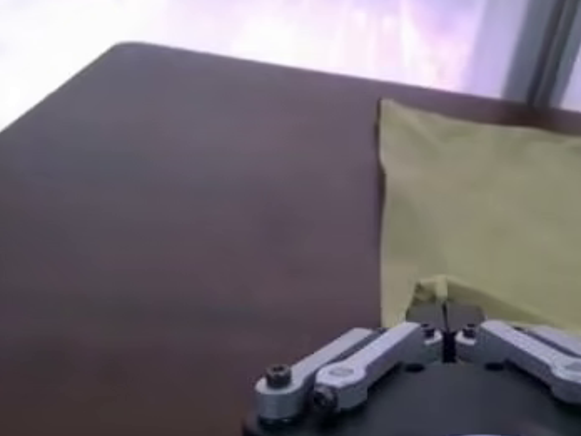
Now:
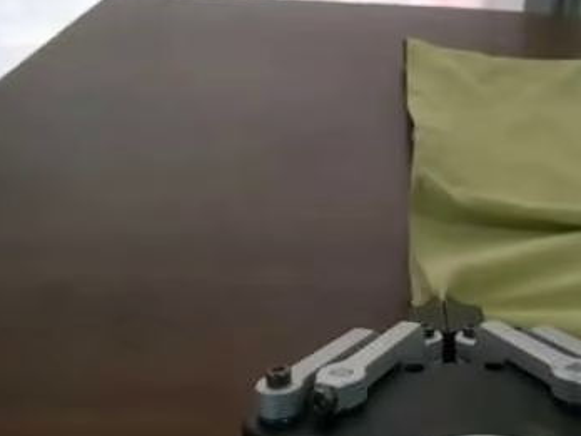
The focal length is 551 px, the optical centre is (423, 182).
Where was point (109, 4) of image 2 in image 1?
[114, 54]
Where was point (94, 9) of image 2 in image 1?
[101, 63]
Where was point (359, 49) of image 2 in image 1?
[345, 131]
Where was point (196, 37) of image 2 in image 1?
[195, 104]
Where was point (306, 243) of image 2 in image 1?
[279, 323]
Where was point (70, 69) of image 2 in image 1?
[75, 125]
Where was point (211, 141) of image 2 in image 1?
[201, 212]
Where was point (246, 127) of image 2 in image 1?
[234, 202]
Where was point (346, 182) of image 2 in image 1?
[320, 266]
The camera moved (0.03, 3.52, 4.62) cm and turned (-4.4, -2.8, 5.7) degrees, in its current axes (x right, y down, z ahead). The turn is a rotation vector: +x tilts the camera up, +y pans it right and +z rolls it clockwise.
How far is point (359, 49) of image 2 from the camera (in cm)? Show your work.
In image 1: (345, 131)
Lens distortion: small
Corrected for the turn = (345, 131) rotated by (4.4, 2.8, -5.7) degrees = (365, 95)
Parallax in y = 95 − 49 = 46 px
Pixels from centre = 95 − 182 = -87 px
Depth = (focal length × move down − pixels from centre × move ahead) ÷ parallax = (551 × 3.52 − (-87) × 4.62) ÷ 46 = (1939.52 − (-401.94)) ÷ 46 = 2341.46 ÷ 46 = 50.9 cm
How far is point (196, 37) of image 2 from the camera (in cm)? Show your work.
In image 1: (195, 104)
Lens distortion: small
Corrected for the turn = (195, 104) rotated by (4.4, 2.8, -5.7) degrees = (215, 84)
Parallax in y = 84 − 37 = 47 px
Pixels from centre = 84 − 182 = -98 px
Depth = (focal length × move down − pixels from centre × move ahead) ÷ parallax = (551 × 3.52 − (-98) × 4.62) ÷ 47 = (1939.52 − (-452.76)) ÷ 47 = 2392.28 ÷ 47 = 50.9 cm
